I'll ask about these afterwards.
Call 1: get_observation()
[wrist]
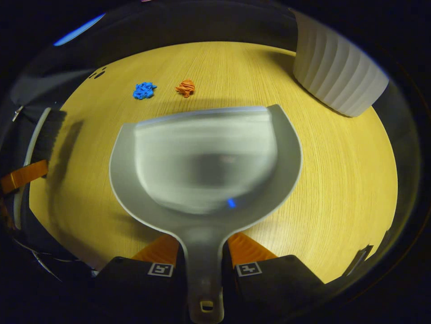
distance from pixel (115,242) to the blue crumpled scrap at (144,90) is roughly 27 cm
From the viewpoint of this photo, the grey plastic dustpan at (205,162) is 16 cm away.
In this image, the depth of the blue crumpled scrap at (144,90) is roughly 19 cm.
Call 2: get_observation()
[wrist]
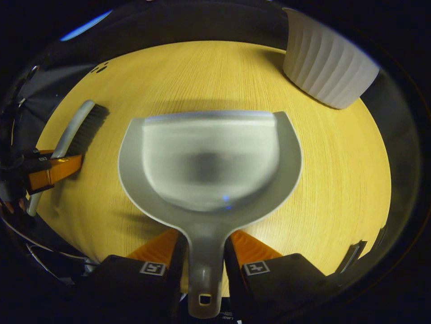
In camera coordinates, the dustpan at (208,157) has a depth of 17 cm.
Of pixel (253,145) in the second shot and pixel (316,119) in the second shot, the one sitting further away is pixel (316,119) in the second shot.
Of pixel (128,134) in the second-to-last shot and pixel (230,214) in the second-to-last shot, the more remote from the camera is pixel (128,134) in the second-to-last shot.
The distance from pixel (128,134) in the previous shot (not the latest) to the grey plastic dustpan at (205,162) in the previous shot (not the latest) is 11 cm.
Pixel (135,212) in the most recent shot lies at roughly 16 cm from the camera.
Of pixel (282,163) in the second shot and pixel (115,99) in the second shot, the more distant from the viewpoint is pixel (115,99) in the second shot.
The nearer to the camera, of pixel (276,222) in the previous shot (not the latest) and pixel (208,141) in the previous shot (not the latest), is pixel (276,222) in the previous shot (not the latest).
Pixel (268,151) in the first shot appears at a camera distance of 16 cm.
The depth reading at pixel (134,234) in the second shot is 15 cm.
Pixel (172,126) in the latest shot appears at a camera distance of 17 cm.
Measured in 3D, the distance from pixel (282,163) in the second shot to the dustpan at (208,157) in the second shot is 9 cm.
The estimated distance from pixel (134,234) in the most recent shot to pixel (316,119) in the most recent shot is 35 cm.
